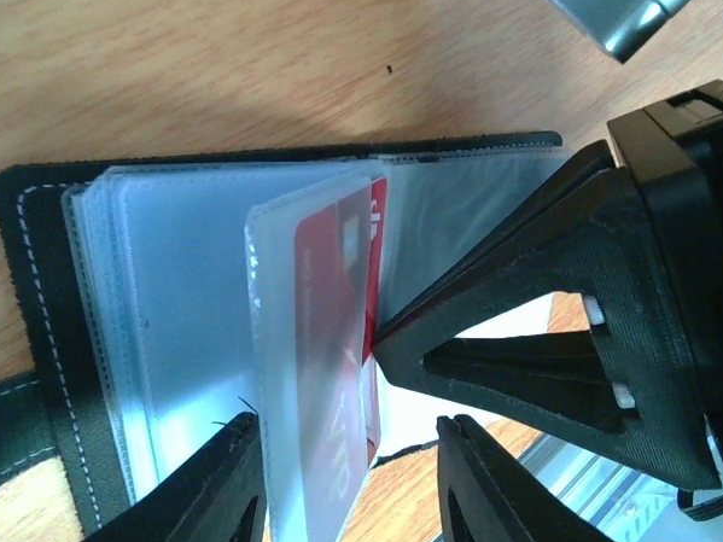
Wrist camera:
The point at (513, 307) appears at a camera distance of 3.9 inches.
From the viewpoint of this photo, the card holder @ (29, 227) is 3.4 inches away.
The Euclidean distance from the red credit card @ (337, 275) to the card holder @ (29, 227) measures 2.4 inches.
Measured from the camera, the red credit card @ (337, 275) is 3.9 inches away.
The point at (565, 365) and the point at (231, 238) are 3.5 inches apart.
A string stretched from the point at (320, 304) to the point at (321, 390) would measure 0.7 inches.
